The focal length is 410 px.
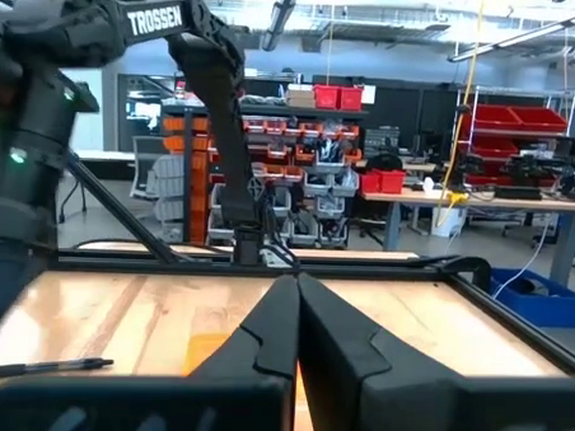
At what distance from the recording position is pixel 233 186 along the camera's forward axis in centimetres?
67.1

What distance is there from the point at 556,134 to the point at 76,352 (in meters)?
4.153

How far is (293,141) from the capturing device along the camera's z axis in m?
2.220

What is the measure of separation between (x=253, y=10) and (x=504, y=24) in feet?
9.047

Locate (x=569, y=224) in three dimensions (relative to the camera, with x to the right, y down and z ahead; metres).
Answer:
(1.761, 0.057, 2.715)

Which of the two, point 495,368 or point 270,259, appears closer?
point 495,368

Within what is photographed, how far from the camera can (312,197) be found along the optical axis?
2.251 meters

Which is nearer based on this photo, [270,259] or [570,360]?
[570,360]

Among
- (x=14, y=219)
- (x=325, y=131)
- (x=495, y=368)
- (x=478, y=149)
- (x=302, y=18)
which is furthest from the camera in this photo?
(x=302, y=18)

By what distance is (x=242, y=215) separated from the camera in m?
0.703

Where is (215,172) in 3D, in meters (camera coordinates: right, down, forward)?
(-0.450, -0.268, 2.522)

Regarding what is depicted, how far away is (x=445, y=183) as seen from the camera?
2.222 meters

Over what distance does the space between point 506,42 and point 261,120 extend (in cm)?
375.9

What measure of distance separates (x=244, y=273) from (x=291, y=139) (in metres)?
1.586

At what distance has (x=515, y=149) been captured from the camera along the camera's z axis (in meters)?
3.709

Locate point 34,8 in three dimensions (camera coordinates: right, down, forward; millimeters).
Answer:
(-190, -156, 292)

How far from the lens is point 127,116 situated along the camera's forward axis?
438.6cm

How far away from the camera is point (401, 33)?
4.695 m

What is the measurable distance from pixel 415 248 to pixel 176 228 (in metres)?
1.974

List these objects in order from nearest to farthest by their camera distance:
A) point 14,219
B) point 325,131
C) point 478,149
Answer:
point 14,219 → point 325,131 → point 478,149

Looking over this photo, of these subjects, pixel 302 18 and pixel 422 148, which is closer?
pixel 422 148

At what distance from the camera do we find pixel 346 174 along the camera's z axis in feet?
7.423

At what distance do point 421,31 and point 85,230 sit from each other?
4.074 metres
